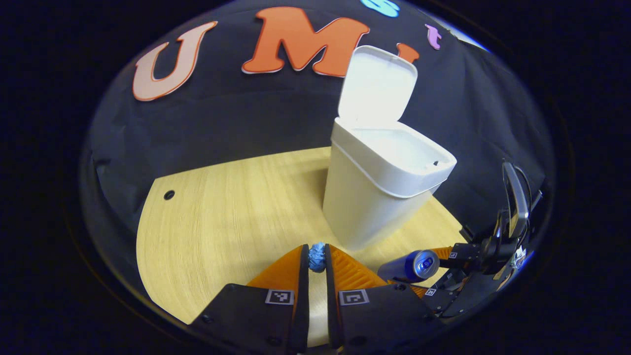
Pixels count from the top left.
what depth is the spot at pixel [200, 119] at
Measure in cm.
Somewhere near 37.8 cm.

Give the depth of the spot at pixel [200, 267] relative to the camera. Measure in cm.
28.0 cm from the camera.

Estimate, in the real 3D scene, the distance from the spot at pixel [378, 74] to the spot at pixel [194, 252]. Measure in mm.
Around 670 mm.

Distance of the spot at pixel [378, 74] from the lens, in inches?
Estimated at 8.9 in.

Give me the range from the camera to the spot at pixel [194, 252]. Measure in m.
It's roughly 0.308 m from the lens.

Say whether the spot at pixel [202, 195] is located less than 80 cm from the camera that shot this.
yes

